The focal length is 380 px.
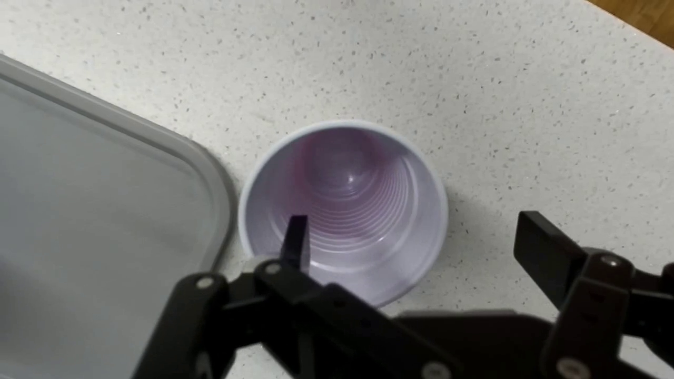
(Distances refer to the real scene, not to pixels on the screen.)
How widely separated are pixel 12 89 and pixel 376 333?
1.038 feet

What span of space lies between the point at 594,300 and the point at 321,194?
0.620ft

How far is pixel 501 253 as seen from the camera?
305 millimetres

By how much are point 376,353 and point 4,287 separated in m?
0.377

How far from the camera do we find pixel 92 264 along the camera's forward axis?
1.015 ft

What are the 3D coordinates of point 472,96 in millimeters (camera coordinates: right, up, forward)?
(92, 62, 268)

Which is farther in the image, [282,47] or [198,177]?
[198,177]

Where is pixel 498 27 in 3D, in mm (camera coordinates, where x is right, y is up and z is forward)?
(104, 104, 254)

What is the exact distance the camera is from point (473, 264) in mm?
309

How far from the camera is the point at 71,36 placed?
0.258 metres

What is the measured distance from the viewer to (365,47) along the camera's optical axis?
25.8 cm

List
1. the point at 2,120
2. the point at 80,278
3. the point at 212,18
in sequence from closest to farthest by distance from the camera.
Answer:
the point at 212,18
the point at 2,120
the point at 80,278

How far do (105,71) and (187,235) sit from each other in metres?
0.130

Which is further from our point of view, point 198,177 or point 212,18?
point 198,177

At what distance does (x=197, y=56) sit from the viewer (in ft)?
0.858

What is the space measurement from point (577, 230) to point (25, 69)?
408mm

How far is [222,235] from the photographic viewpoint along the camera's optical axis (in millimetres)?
286

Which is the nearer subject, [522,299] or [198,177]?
[198,177]

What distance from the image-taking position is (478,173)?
0.285 meters

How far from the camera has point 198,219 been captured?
11.67 inches

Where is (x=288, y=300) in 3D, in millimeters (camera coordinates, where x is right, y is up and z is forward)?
(-13, -29, 96)

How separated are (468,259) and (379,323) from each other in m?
0.246

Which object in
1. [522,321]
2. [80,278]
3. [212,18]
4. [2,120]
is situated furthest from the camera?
[80,278]
